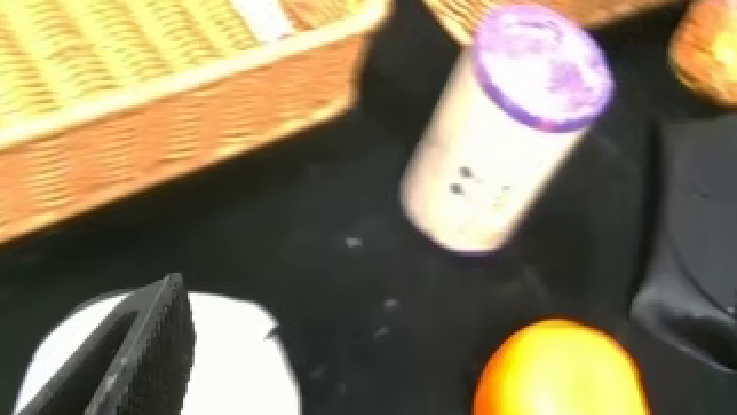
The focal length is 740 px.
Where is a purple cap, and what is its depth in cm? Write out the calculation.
Position in the image: (543, 74)
Opposite edges: (476, 36), (607, 102)
Apparent size = √((607 − 476)² + (102 − 36)²) = 147 px
Actual size ≈ 6.1 cm
Distance = focal length × actual size / apparent size = 740 × 6.1 / 147 = 30.7 cm
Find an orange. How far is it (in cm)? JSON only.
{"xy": [559, 395], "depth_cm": 31.2}
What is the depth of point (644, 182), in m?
0.455
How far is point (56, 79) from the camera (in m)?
0.349
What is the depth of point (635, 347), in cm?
39.5
